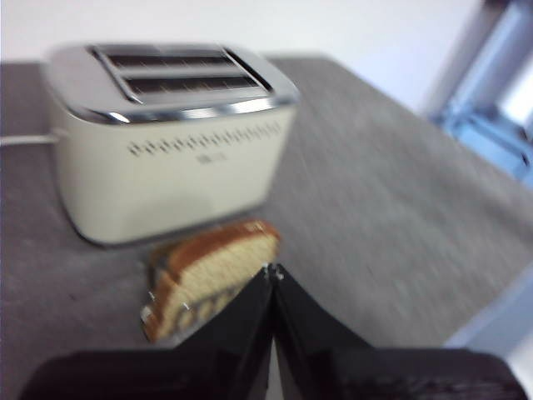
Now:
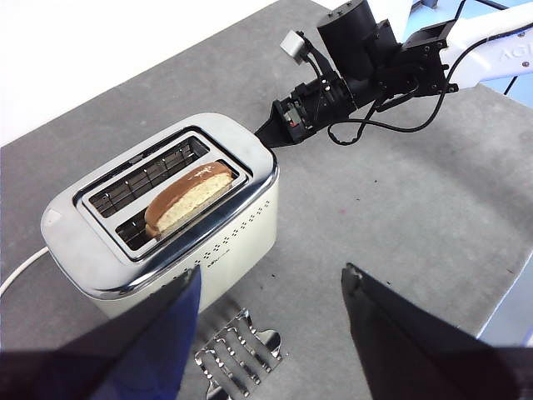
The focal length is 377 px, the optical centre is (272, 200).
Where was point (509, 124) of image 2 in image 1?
[503, 191]
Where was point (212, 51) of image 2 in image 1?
hidden
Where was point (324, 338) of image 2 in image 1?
hidden
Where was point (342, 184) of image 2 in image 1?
[340, 185]
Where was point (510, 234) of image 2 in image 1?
[497, 272]
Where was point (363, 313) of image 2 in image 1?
on the gripper
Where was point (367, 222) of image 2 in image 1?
[358, 220]
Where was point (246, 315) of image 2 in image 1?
hidden
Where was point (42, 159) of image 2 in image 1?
hidden
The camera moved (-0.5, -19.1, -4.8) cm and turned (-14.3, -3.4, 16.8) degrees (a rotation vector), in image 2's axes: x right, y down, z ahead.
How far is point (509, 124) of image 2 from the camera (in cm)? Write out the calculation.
In image 1: (503, 191)
Lens distortion: small
Without the rotation = (503, 191) rotated by (14.3, 3.4, -16.8) degrees = (522, 15)
Shift in y = 15 − 124 = -109 px
Pixels from centre = 15 − 200 = -185 px
Depth = (focal length × move down − pixels from centre × move ahead) ÷ shift = (377 × (-19.1) − (-185) × (-4.8)) ÷ (-109) = (-7200.7 − 888) ÷ (-109) = -8088.7 ÷ (-109) = 74.2 cm
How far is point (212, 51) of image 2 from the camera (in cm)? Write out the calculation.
In image 1: hidden, so can't triangulate
Estimated depth ≈ 86.3 cm
